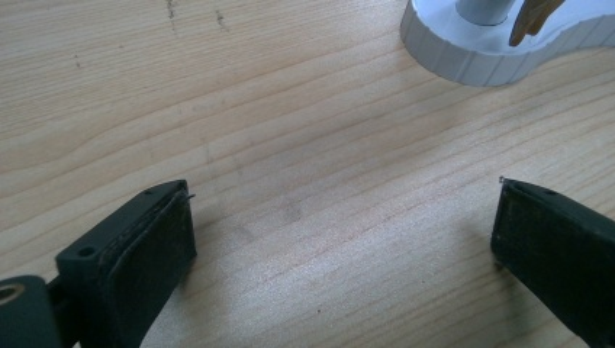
What depth would a depth sensor at the camera report for the spot at pixel x=321, y=183?
104 mm

Along the optical axis, what's the offset from the spot at pixel x=569, y=206 to the spot at pixel x=290, y=308?
20 mm

I'm trying to tell which is farther from the camera, the spot at pixel x=444, y=106 or the spot at pixel x=86, y=289.
the spot at pixel x=444, y=106

